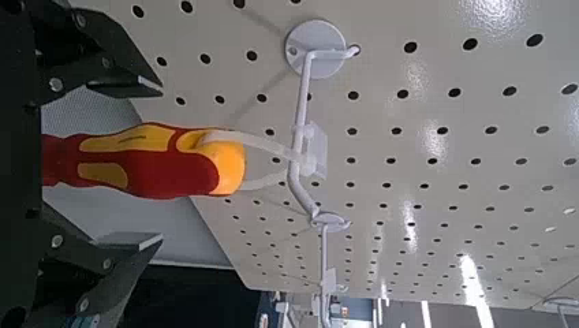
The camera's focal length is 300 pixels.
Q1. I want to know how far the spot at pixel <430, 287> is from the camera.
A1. 38.3 centimetres

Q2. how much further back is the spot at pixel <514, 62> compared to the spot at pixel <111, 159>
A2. 4.1 centimetres

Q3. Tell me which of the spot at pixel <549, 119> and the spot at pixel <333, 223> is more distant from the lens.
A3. the spot at pixel <333, 223>

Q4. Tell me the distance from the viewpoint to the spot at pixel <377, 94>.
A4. 17.7 centimetres

